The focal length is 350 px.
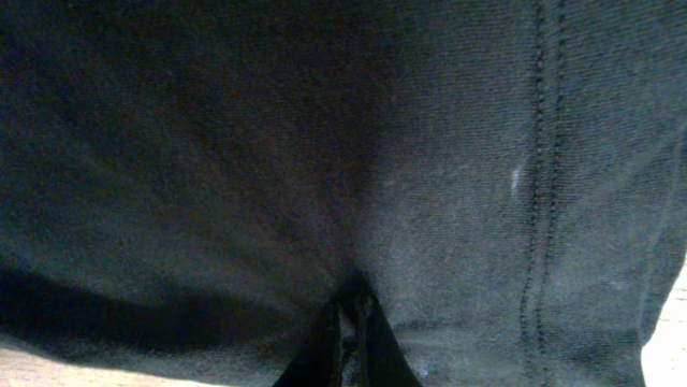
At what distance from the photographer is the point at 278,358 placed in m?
0.112

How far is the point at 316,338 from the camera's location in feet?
0.235

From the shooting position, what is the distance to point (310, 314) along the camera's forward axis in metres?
0.103

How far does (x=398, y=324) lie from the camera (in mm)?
103

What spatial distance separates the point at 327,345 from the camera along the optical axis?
69 millimetres

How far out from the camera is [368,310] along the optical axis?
87mm
